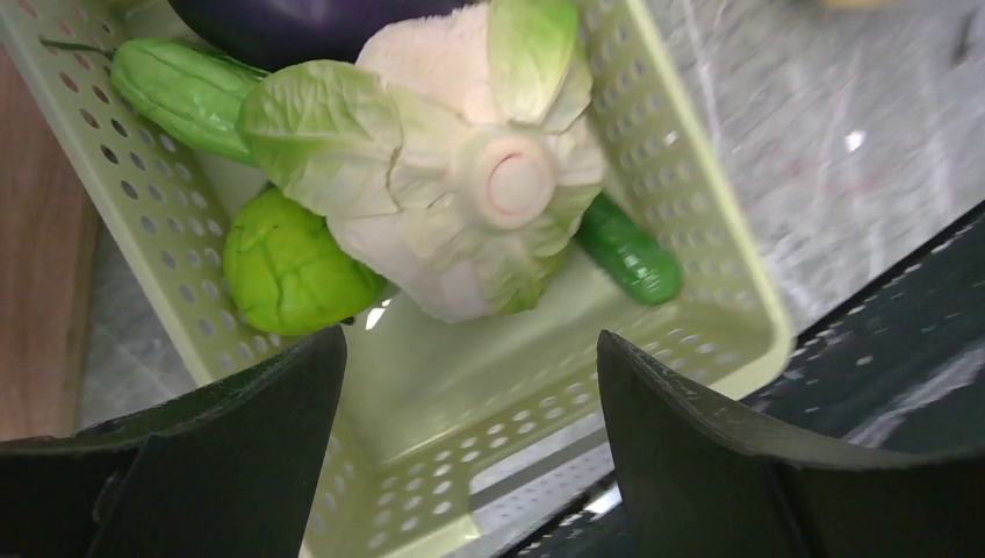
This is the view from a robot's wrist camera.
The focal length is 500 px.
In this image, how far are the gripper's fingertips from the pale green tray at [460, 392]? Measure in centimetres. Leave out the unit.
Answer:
12.9
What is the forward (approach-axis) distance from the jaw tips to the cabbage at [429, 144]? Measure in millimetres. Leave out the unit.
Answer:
61
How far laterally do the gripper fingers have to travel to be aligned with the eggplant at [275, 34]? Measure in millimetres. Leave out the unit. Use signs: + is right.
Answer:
-80
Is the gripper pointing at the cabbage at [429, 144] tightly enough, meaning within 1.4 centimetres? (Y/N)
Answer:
N.
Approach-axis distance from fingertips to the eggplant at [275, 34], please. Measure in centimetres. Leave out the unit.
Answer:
11.8
